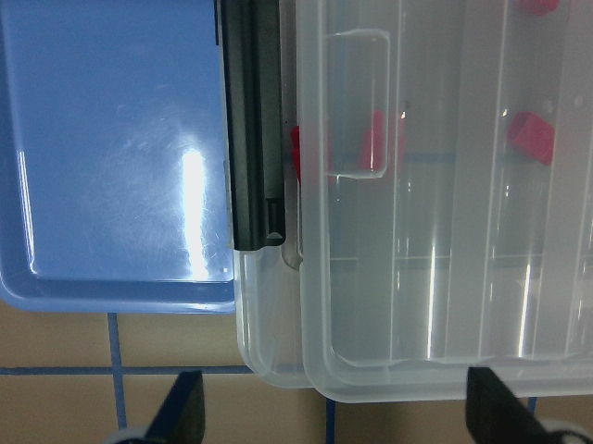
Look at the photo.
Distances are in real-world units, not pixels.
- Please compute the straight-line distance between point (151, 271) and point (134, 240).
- around 3.7 centimetres
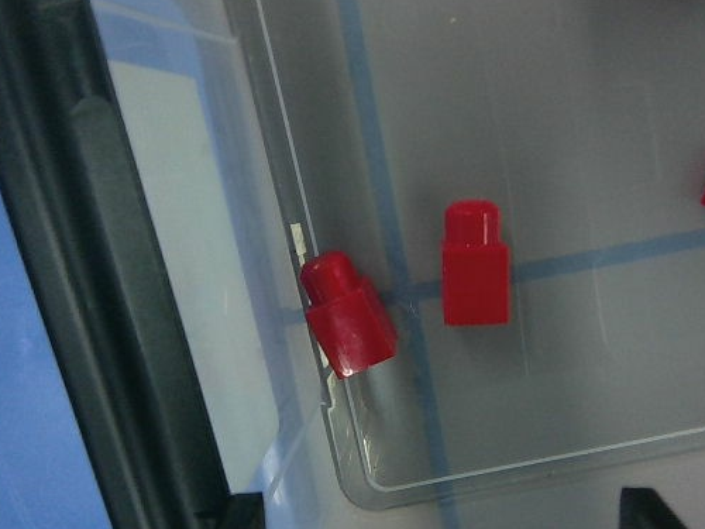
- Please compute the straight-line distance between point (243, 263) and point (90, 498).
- around 16.5 centimetres
